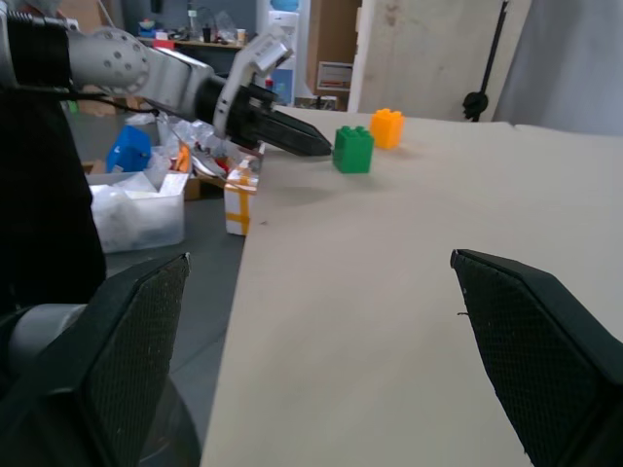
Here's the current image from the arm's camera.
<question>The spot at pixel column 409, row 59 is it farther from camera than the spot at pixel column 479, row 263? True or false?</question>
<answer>True.</answer>
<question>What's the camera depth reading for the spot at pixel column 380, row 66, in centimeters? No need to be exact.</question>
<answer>107</answer>
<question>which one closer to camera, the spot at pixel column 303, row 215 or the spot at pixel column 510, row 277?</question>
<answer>spot at pixel column 510, row 277</answer>
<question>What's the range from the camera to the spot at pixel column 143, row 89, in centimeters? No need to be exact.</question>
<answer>37</answer>
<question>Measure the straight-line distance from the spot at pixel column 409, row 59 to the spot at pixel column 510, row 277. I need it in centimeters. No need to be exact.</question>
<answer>113</answer>
